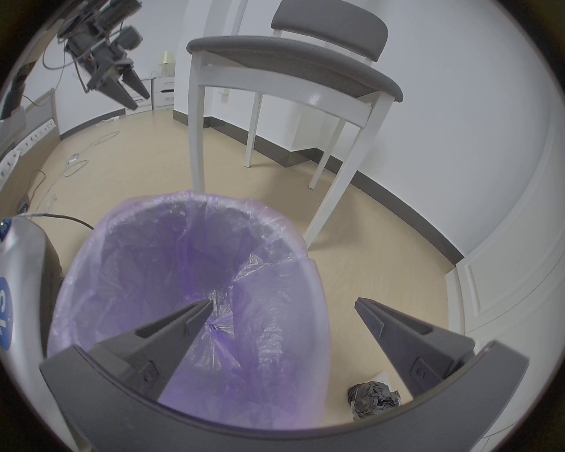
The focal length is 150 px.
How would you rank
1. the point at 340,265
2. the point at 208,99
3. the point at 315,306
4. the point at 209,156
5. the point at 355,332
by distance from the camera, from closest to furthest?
the point at 315,306
the point at 355,332
the point at 340,265
the point at 209,156
the point at 208,99

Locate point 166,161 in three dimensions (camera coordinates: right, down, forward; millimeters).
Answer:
(-562, -312, 594)

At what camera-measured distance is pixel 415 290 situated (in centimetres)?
44.5

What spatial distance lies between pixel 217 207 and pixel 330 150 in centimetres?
56.2

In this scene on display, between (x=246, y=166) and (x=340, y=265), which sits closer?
(x=340, y=265)

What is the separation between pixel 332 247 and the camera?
19.30 inches

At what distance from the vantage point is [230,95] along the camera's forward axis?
780 mm

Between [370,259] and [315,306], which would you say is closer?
[315,306]

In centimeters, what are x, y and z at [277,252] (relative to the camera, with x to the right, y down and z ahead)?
(-0.5, 2.8, 16.0)

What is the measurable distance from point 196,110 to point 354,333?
0.618 meters

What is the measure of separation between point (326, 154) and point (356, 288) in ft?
1.685

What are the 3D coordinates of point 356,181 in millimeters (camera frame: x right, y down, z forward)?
(458, -279, 868)

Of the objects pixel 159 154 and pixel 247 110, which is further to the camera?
pixel 247 110

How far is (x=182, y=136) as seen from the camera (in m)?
0.820

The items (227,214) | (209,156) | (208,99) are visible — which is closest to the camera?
(227,214)

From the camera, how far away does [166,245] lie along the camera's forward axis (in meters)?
0.163

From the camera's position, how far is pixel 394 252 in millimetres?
559

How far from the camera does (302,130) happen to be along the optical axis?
0.699 metres

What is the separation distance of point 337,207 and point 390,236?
295mm

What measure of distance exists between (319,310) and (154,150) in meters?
1.046

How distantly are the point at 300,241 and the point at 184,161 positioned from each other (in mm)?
763

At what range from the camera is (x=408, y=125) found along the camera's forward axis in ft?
1.773

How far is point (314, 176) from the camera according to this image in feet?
2.209
